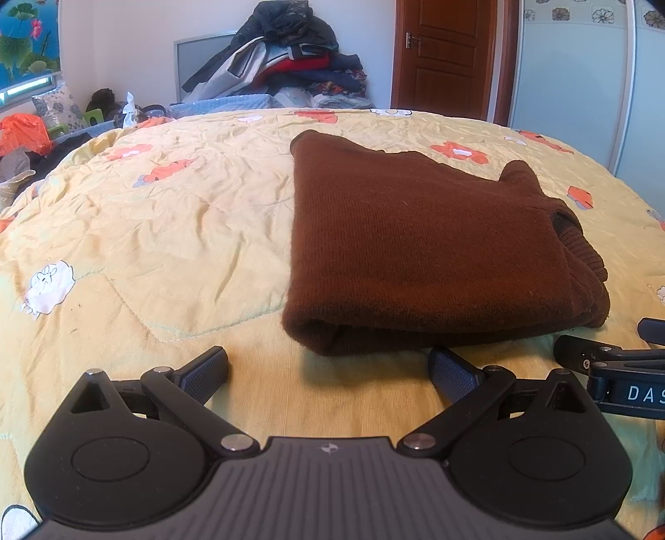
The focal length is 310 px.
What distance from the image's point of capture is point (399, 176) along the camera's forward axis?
270 millimetres

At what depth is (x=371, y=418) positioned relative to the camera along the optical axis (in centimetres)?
13.9

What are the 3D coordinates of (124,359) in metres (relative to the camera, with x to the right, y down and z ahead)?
(-0.120, 0.046, 0.151)

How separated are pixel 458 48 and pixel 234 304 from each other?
9.216 ft

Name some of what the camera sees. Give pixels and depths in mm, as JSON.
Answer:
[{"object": "brown sweater", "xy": [415, 245], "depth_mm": 179}, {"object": "bed", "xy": [166, 233], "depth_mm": 247}]

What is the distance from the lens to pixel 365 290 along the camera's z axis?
15.6cm

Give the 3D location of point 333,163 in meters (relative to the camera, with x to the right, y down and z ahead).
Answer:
(0.004, -0.115, 0.286)

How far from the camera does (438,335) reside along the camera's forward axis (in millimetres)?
167

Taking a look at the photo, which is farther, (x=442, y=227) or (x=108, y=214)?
(x=108, y=214)

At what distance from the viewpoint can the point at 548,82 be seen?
0.897 meters

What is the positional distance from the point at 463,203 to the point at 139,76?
278.2 centimetres

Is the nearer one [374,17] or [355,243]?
[355,243]

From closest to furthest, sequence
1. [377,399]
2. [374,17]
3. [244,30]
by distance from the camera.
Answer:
[377,399]
[244,30]
[374,17]

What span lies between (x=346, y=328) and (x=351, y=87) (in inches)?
85.05

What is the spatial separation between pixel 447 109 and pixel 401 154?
240.1cm

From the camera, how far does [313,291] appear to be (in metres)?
0.155

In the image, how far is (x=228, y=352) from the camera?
0.165 m

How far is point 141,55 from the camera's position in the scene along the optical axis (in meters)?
1.658
